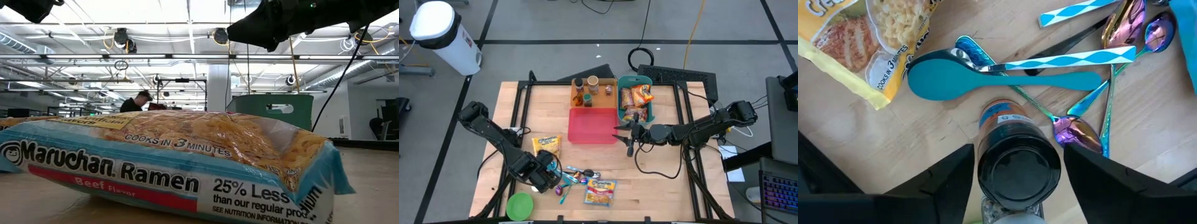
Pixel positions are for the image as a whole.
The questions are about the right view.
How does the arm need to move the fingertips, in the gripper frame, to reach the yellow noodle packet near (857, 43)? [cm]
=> 10.6 cm to the left, 5.4 cm up, 4.6 cm forward
